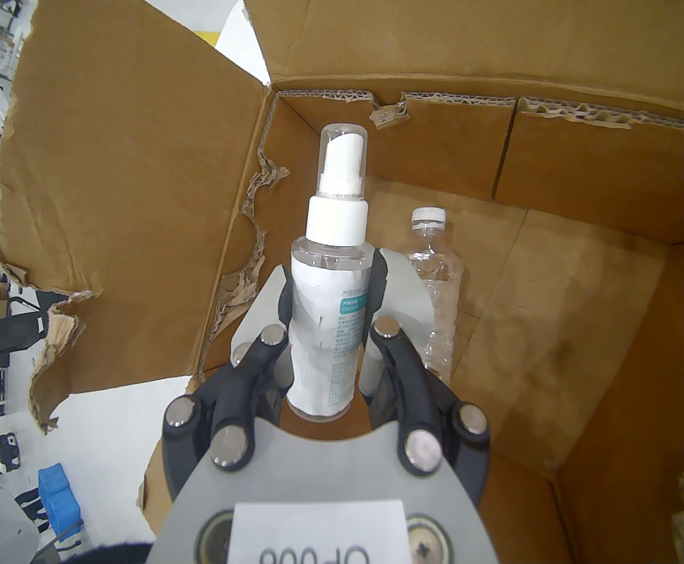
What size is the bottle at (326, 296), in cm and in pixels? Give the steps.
Actual size ≈ 14.9 cm
Opposite edges: (314, 420), (345, 124)
Apparent size = √((345 - 314)² + (420 - 124)²) = 298 px
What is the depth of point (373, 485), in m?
0.050
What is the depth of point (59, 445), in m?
2.029
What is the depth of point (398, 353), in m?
0.076
